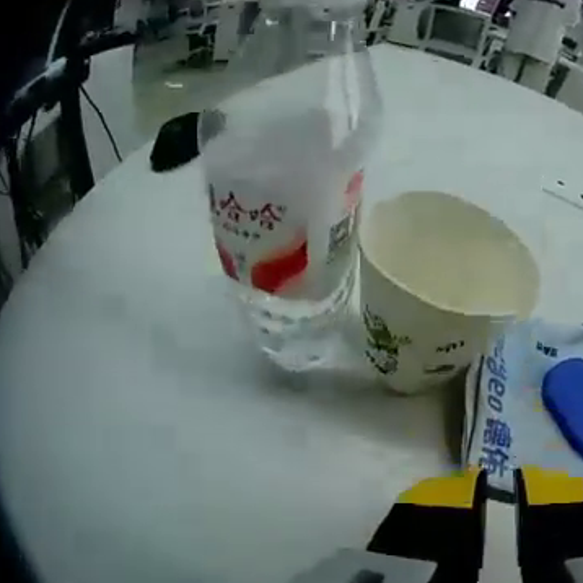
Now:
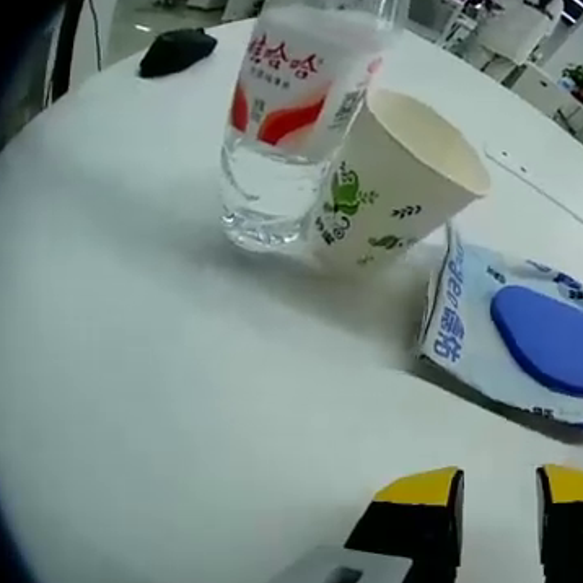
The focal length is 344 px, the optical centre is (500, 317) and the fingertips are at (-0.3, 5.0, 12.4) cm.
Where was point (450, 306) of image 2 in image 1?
[492, 415]
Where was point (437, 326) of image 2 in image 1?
[480, 442]
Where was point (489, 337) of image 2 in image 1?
[542, 429]
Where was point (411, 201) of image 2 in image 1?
[451, 338]
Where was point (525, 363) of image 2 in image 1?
out of view
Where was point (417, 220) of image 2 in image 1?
[464, 351]
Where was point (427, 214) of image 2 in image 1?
[471, 345]
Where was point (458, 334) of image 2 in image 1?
[504, 443]
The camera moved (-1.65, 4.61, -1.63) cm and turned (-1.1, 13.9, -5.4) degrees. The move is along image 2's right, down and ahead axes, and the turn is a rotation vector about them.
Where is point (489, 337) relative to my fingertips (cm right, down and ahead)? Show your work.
Same point in image 1: (542, 429)
Lens distortion: small
With the camera's turn undone = (542, 429) rotated by (1.1, -13.9, 5.4) degrees = (448, 422)
Shift in y = 422 - 337 = 85 px
Pixels from centre = 422 - 317 = 105 px
Depth = (focal length · move down - pixels from centre · move ahead) / shift = (344 · 4.61 - 105 · (-1.63)) / 85 = (1585.84 - (-171.15)) / 85 = 1756.99 / 85 = 20.7 cm
Right of the camera = (x - centre x) · depth / focal length = (489 - 500) · 20.7 / 344 = -0.7 cm
Down from the camera = (y - centre y) · depth / focal length = (337 - 317) · 20.7 / 344 = 1.2 cm
From the fingertips = (right, down, depth) - fingertips = (-0.7, 1.2, 20.7) - (-0.3, 5.0, 12.4) = (-0.4, -3.8, 8.3) cm
Is that point where the fingertips would close? no
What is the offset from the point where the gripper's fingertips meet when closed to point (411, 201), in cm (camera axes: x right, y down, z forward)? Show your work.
Same point in image 1: (451, 338)
Lens distortion: too large to triangulate
Depth ≈ 13.0 cm
Right of the camera ≈ -3.6 cm
Down from the camera ≈ -4.7 cm
From the fingertips = (right, down, depth) - fingertips = (-3.6, -4.7, 13.0) - (-0.3, 5.0, 12.4) = (-3.3, -9.7, 0.6) cm
Is that point where the fingertips would close? no
